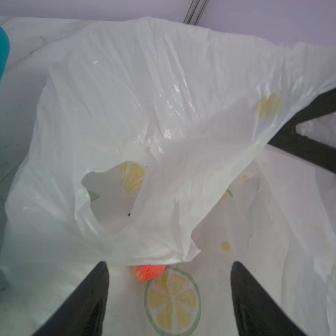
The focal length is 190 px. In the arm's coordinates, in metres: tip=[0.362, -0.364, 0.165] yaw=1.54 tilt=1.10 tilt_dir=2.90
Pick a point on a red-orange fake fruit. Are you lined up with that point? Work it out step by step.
Red-orange fake fruit: at (148, 272)
Going straight down, the gripper lands at: (117, 290)
Gap right in the image: about 0.029 m
Gap up in the image: about 0.016 m
Image right, in the arm's axes = (cos(yaw), sin(yaw)) = (cos(1.54), sin(1.54)) = (0.031, 1.000)
Image up, in the arm's axes = (-sin(yaw), cos(yaw)) = (-1.000, 0.031)
Move = gap right * image right + gap up * image up = 0.029 * (0.031, 1.000) + 0.016 * (-1.000, 0.031) = (-0.015, 0.029) m
New position = tip + move = (0.362, -0.364) + (-0.015, 0.029) = (0.347, -0.335) m
Distance to move = sqrt((-0.015)^2 + 0.029^2) = 0.033 m
Lined up (within 0.02 m)? 0.033 >= 0.02, so no
